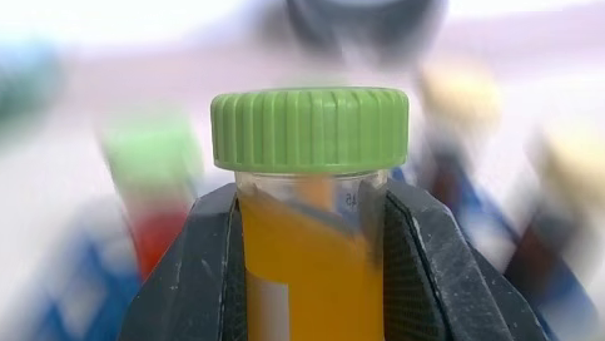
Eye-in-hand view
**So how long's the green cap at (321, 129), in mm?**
31 mm

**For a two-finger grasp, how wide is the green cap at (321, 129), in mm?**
12 mm

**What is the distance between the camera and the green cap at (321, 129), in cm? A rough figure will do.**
7 cm

